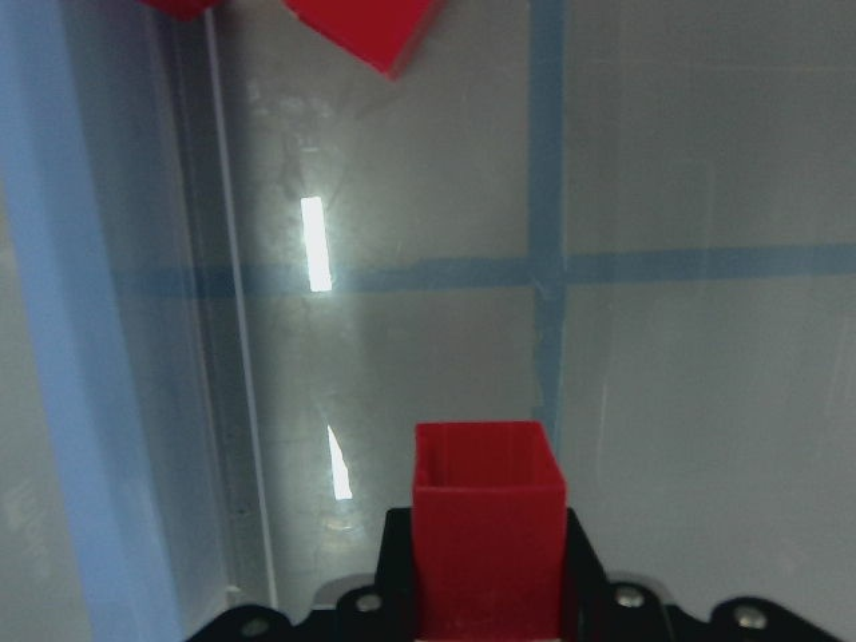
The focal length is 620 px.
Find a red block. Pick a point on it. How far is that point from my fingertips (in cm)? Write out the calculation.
Where the fingertips would meet: at (479, 545), depth ≈ 16.0 cm
Red block: at (476, 522), depth ≈ 11.4 cm
Forward = object depth − fingertip depth = 11.4 − 16.0 = -4.6 cm
Right of the fingertips ≈ -0.4 cm
Down from the fingertips ≈ -2.1 cm
Distance = √(forward² + right² + down²) = √((-4.6)² + (-0.4)² + (-2.1)²) = 5.1 cm
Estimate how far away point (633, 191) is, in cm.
18.5
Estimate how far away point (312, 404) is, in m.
0.20
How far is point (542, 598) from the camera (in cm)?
11.8
